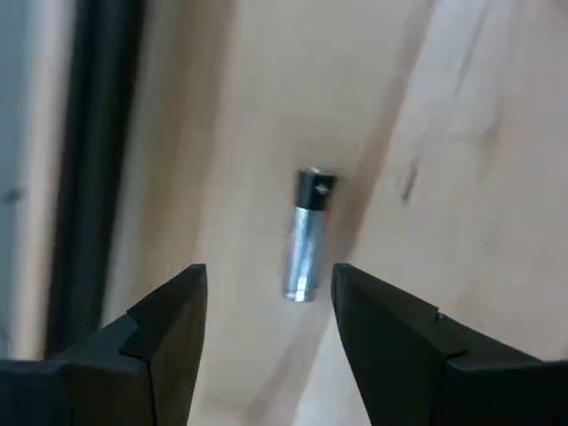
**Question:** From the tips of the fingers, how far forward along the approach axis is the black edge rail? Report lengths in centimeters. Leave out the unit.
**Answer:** 4.4

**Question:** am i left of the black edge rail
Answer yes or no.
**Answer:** no

